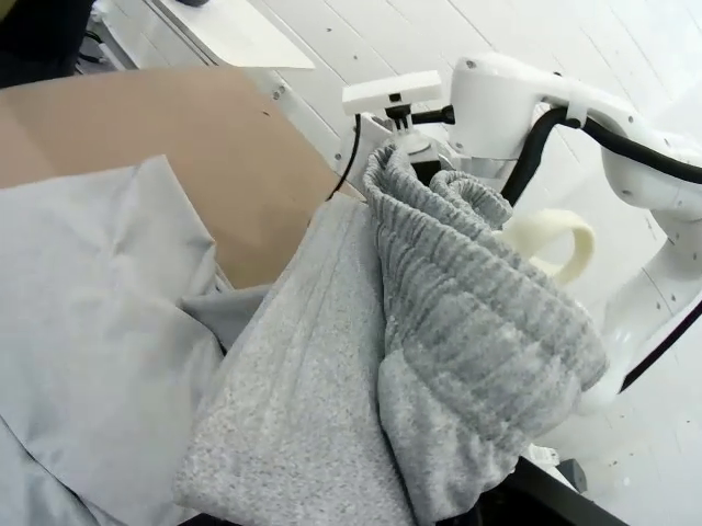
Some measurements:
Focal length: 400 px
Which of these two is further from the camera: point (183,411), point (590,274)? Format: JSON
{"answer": "point (590,274)"}
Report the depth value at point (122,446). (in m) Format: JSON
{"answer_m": 0.231}
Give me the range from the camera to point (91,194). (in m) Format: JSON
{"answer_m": 0.324}
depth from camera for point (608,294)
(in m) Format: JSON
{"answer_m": 1.671}
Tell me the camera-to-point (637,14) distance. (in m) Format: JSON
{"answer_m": 1.139}
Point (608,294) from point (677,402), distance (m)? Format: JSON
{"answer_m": 0.787}
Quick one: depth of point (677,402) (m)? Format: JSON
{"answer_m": 1.517}
